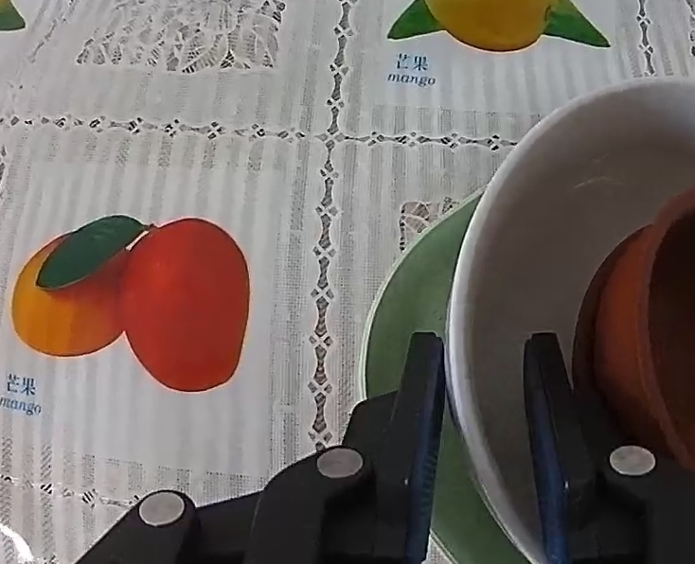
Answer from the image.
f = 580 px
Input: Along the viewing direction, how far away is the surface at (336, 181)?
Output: 18.4 centimetres
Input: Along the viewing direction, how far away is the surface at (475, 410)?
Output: 9.0 centimetres
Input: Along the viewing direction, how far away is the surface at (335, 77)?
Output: 19.4 centimetres
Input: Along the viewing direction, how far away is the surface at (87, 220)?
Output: 18.0 centimetres
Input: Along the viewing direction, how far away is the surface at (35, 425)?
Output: 16.2 centimetres
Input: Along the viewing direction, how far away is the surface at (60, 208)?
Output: 18.2 centimetres
